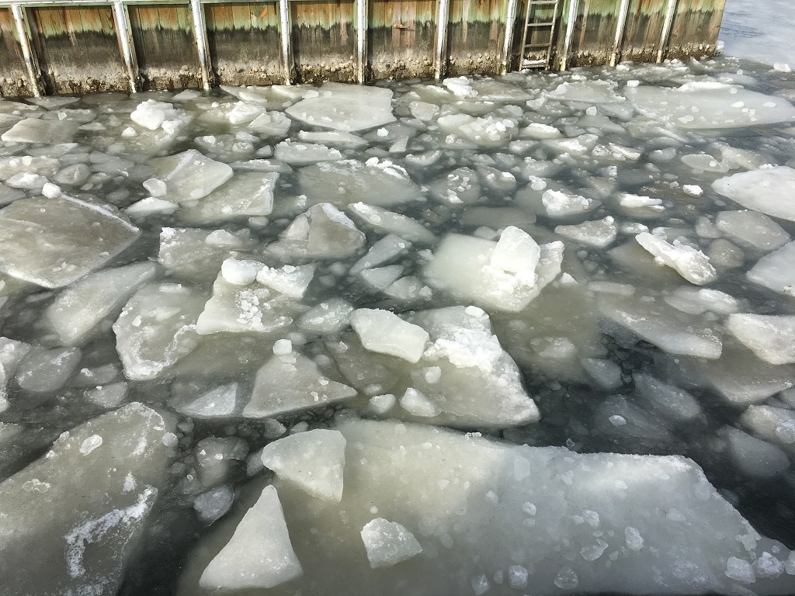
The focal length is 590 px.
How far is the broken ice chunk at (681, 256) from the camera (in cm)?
253.5
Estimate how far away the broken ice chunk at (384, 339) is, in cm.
209.4
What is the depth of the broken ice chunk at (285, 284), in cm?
235.5
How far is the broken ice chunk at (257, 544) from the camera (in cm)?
144.5
